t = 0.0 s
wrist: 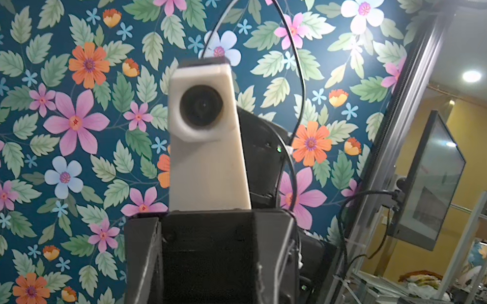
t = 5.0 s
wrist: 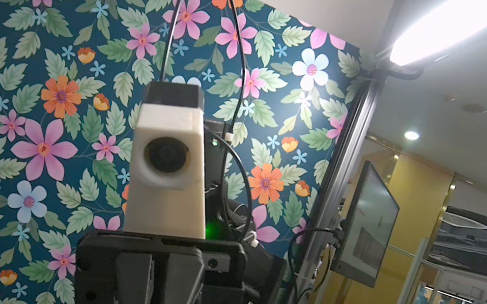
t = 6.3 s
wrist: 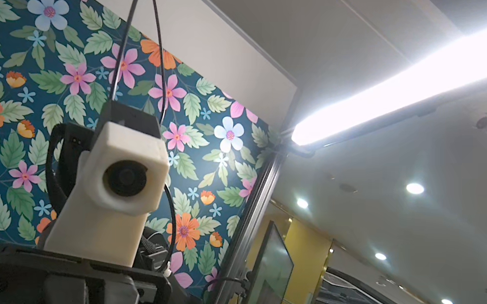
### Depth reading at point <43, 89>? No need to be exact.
Approx. 68 centimeters

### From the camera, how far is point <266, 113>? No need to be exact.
Approx. 110 centimeters

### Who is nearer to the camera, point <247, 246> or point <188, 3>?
Point <247, 246>

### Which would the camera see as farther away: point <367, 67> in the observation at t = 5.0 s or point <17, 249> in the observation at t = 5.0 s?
Point <367, 67> in the observation at t = 5.0 s

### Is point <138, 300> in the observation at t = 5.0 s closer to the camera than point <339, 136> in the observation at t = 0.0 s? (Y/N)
Y

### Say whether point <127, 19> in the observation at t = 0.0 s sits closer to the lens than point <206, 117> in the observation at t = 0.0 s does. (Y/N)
N

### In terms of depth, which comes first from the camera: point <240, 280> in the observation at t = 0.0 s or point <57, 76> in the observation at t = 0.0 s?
Point <240, 280> in the observation at t = 0.0 s

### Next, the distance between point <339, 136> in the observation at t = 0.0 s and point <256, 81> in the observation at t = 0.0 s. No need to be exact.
Approx. 21 centimeters

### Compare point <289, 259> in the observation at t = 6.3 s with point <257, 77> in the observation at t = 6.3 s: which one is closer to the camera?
Point <289, 259> in the observation at t = 6.3 s

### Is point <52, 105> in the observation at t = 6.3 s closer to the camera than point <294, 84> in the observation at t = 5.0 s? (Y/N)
Y

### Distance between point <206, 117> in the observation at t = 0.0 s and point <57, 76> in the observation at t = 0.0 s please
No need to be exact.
Approx. 64 centimeters

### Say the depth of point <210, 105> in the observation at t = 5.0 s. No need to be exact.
Approx. 78 centimeters

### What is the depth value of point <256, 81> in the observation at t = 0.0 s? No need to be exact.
Approx. 74 centimeters

